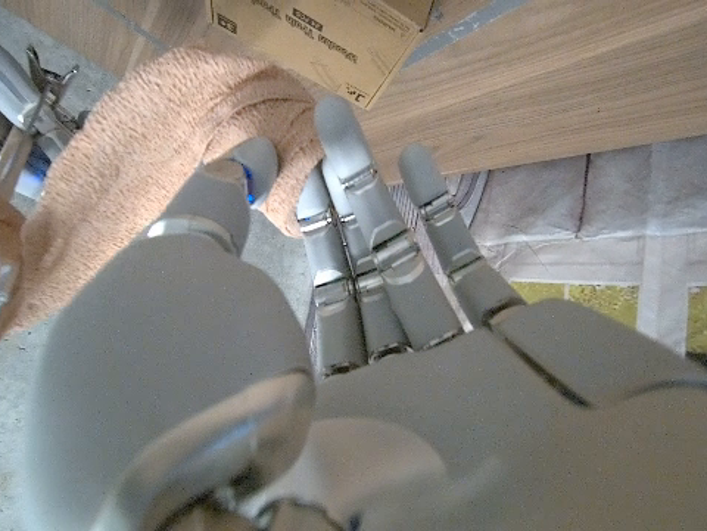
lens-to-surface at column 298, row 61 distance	15.2 inches
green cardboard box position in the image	no green cardboard box in view
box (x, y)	column 311, row 36
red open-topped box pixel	no red open-topped box in this image
